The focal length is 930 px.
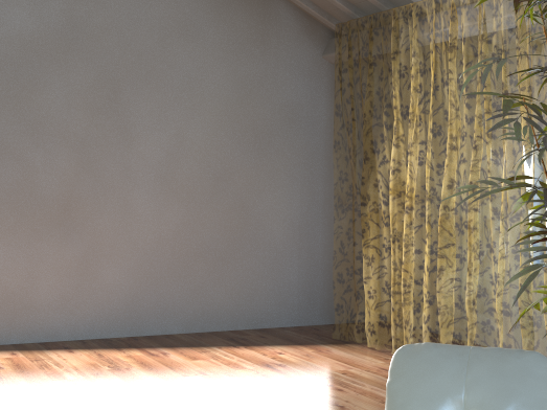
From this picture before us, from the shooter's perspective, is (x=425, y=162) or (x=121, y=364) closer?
(x=121, y=364)

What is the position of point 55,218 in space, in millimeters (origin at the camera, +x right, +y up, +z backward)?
(-1664, -96, -7156)

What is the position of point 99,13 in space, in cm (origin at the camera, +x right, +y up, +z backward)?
(-137, 151, -724)

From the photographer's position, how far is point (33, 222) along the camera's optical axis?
7.08m

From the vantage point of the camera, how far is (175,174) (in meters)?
7.58

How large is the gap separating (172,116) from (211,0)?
3.42 ft

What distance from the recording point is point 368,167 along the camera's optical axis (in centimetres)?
2542

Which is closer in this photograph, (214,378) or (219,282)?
(214,378)

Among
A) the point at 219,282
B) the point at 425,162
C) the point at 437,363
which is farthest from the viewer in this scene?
the point at 425,162

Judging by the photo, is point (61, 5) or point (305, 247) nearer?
point (61, 5)

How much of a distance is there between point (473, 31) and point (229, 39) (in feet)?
27.4

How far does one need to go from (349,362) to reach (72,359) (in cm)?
192

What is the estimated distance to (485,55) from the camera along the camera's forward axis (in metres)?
22.2

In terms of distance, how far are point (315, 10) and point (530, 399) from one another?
5644 millimetres

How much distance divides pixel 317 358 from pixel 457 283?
372 inches

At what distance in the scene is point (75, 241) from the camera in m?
7.23

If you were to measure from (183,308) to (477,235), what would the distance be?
1451 cm

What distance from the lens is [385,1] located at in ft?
23.3

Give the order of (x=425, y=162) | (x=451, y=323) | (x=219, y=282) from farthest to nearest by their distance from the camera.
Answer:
(x=451, y=323) → (x=425, y=162) → (x=219, y=282)

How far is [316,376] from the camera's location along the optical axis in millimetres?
6106

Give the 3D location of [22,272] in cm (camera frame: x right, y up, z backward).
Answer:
(-188, -50, -706)

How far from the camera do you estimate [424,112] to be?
55.3ft

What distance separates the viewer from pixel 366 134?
86.3 feet
